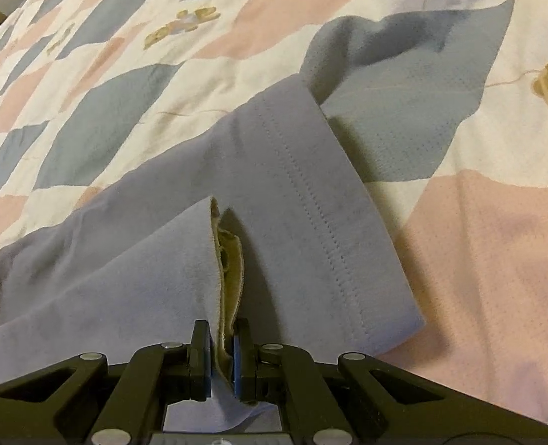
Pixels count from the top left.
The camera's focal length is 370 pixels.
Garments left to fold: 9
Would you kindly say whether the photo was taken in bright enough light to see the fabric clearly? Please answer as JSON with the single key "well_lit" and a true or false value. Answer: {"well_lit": true}
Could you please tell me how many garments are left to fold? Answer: 9 garments
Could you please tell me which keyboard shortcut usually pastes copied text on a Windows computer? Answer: Ctrl + V
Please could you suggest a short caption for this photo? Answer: Gripper pinching grey fabric
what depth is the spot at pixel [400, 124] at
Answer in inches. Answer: 7.7 inches.
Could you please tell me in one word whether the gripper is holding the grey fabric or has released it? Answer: Holding
